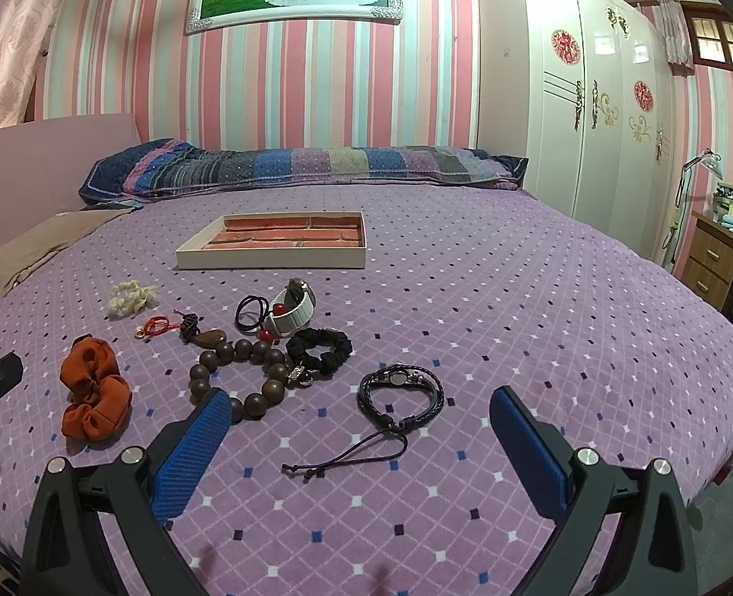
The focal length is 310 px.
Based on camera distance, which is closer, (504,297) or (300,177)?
(504,297)

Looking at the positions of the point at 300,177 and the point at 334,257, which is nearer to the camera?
the point at 334,257

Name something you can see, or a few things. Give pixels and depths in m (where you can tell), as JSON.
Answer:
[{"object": "empty tray", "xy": [277, 256], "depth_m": 0.474}, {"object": "white wardrobe", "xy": [601, 122]}, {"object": "wooden desk", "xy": [723, 264]}, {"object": "brown bead bracelet", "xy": [241, 370]}, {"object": "black braided bracelet", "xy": [401, 391]}]

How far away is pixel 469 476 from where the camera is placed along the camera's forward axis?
0.192 meters

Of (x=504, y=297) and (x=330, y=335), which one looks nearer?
(x=330, y=335)

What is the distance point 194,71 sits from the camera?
4.418ft

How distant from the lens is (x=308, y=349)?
30.5cm

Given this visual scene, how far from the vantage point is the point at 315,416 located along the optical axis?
0.230 meters

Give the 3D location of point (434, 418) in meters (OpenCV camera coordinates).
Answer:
(0.055, 0.095, 0.234)

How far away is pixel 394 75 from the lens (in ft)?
5.106

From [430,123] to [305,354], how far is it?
190.4 cm

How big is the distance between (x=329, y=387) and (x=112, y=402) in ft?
0.626

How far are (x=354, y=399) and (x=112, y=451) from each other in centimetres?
21.8

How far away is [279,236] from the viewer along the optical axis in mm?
615

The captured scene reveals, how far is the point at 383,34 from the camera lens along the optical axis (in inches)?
55.38

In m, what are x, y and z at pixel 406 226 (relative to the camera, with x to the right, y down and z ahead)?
(0.093, -0.166, 0.712)

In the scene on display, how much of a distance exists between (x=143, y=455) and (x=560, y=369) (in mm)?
339

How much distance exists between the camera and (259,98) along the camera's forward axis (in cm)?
152.5
